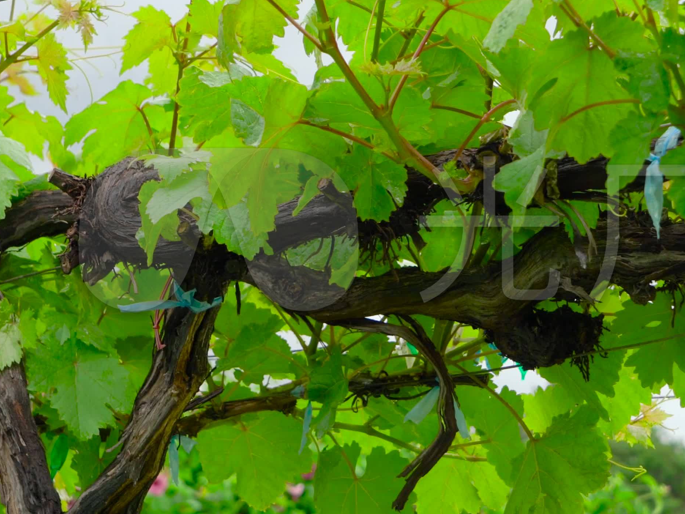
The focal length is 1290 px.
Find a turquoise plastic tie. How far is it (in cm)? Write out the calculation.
Location: (658, 175)
Endpoints: (654, 235), (669, 127)
Span in the image = √((669 − 654)² + (235 − 127)²) = 109 px
Actual span ≈ 8.7 cm
Depth = focal length × actual span ÷ span in the image = 1290 × 8.7 ÷ 109 = 103.0 cm
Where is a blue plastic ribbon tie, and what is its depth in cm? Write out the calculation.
Location: (172, 303)
Endpoints: (117, 307), (223, 299)
Span in the image = √((223 − 117)² + (307 − 299)²) = 106 px
Actual span ≈ 11.1 cm
Depth = focal length × actual span ÷ span in the image = 1290 × 11.1 ÷ 106 = 135.1 cm
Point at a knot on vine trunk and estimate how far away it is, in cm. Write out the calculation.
Location: (549, 338)
Endpoints: (484, 338), (599, 337)
Span in the image = √((599 − 484)² + (338 − 337)²) = 115 px
Actual span ≈ 11.9 cm
Depth = focal length × actual span ÷ span in the image = 1290 × 11.9 ÷ 115 = 133.5 cm
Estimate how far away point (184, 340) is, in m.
1.412
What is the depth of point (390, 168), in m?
1.196
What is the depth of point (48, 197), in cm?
152.4
